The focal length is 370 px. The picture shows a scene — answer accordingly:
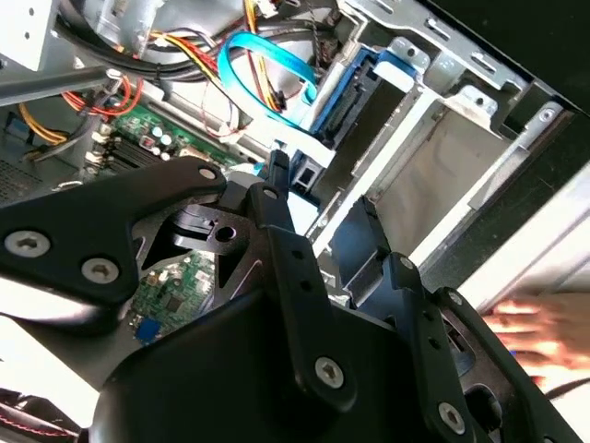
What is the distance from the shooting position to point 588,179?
12.67 inches

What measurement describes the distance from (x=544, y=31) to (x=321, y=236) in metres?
0.12

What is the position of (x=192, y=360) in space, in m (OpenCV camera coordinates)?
(-0.018, 0.024, 0.063)

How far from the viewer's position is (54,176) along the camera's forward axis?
1.070 ft

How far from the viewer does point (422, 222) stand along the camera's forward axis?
240 millimetres

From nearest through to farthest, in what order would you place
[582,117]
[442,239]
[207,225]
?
[207,225], [582,117], [442,239]

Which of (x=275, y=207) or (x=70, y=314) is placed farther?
(x=275, y=207)

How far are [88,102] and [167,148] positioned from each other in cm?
7.0

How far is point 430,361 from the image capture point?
8.2 cm

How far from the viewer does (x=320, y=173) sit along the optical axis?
0.18 meters

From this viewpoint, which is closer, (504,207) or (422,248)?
(504,207)

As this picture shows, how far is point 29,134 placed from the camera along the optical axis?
13.14 inches

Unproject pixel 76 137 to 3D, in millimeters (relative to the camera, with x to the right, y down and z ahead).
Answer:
(-190, -71, 316)

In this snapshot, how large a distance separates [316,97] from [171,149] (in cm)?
19.2

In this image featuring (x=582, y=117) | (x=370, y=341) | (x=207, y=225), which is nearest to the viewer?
(x=370, y=341)

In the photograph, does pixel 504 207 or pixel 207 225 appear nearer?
pixel 207 225

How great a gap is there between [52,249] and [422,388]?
7.6cm

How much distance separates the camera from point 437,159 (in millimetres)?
263

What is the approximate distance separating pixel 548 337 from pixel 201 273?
352 millimetres

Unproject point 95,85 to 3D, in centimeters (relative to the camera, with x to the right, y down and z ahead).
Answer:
(-14.8, -10.0, 26.8)

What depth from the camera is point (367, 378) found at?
0.250ft

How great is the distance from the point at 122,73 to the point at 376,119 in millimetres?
207

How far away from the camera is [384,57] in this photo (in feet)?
0.48
